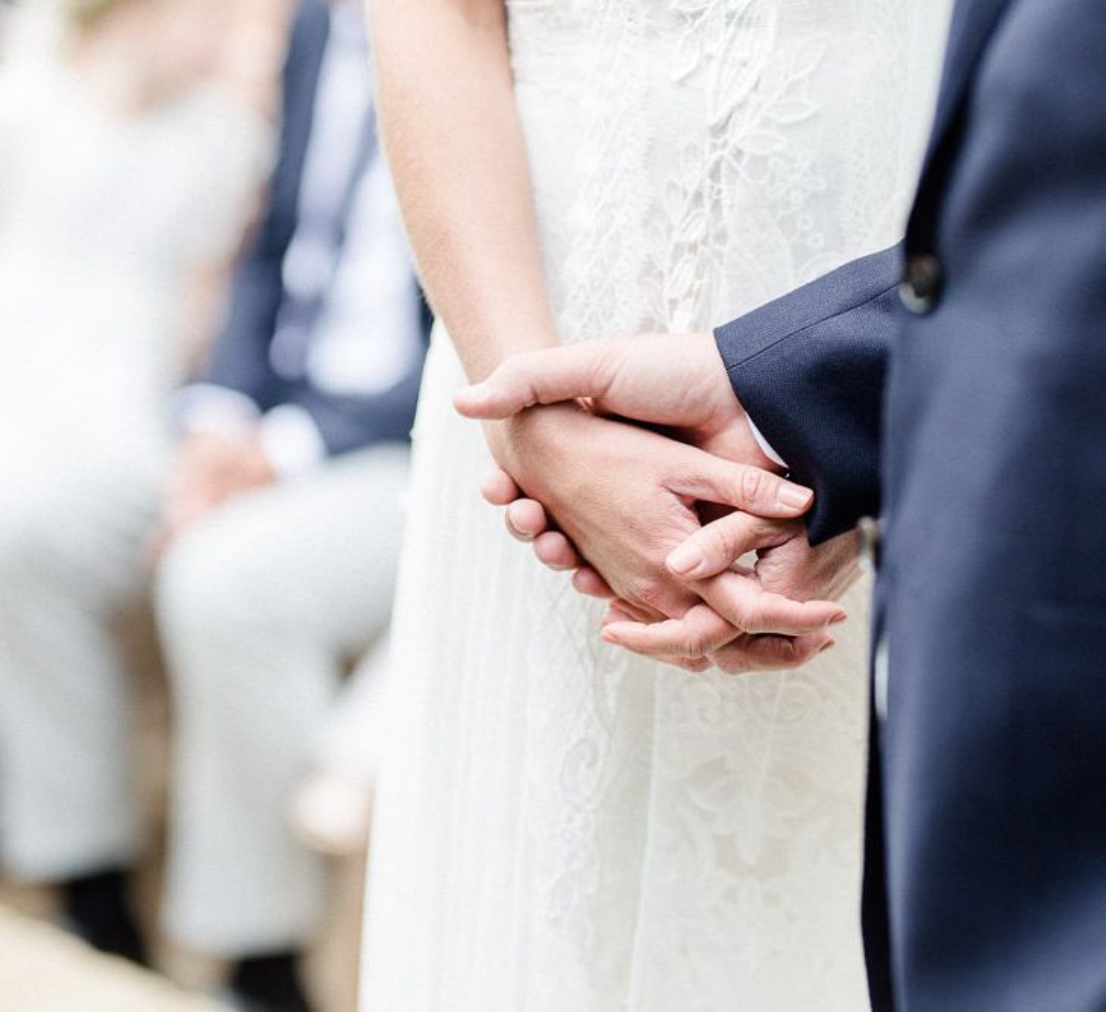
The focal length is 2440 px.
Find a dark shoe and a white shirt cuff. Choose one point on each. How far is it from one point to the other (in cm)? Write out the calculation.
Dark shoe: pixel (105, 915), depth ~ 284.6 cm
White shirt cuff: pixel (292, 440), depth ~ 266.3 cm
Difference in the image plane ~ 59.7 cm
Depth difference = 284.6 - 266.3 = 18.3 cm
Distance = sqrt(difference in the image plane**2 + depth difference**2) = sqrt(59.7**2 + 18.3**2) = 62.4 cm
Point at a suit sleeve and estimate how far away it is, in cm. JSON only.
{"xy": [821, 383], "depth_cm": 127.0}
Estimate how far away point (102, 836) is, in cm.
285.4
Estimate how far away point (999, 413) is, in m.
1.040
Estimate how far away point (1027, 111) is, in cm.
102.9
